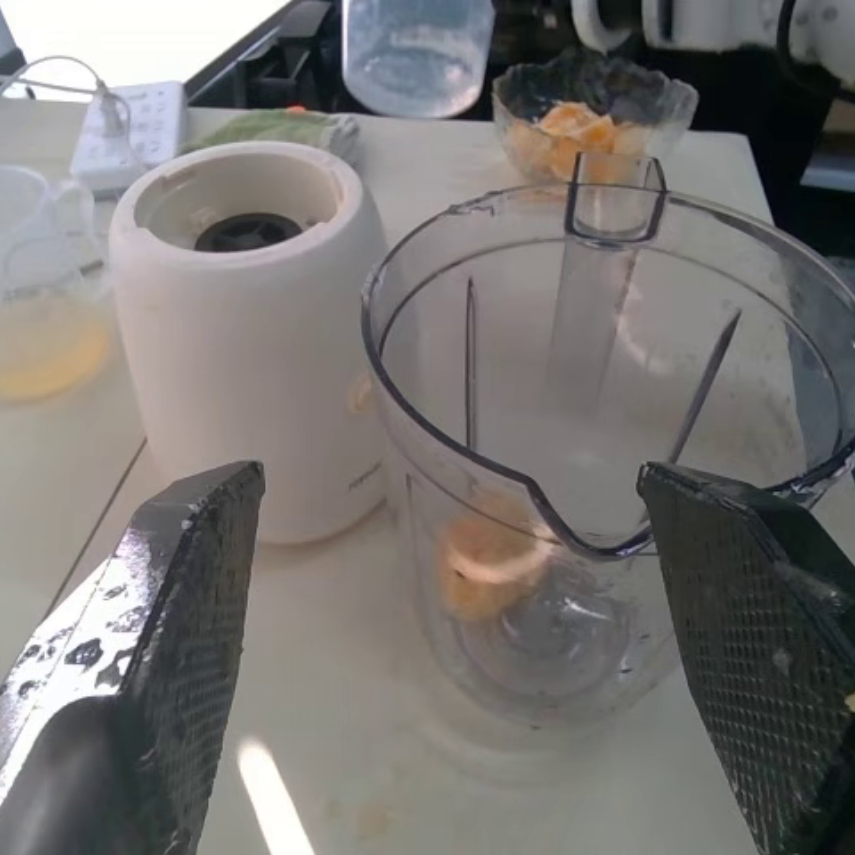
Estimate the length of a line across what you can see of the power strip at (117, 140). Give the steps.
True size ≈ 9.3 cm
Opposite edges: (78, 145), (186, 133)
Size in pixels = √((186 - 78)² + (145 - 133)²) = 109 px
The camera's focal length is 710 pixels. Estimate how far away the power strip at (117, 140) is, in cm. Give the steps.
Distance = focal length × true size / size in pixels = 710 × 9.3 / 109 = 60.6 cm
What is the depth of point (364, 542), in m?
0.346
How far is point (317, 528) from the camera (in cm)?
33.4
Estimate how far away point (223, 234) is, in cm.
30.3
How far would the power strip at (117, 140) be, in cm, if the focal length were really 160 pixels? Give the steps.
Distance = focal length × true size / size in pixels = 160 × 9.3 / 109 = 13.7 cm
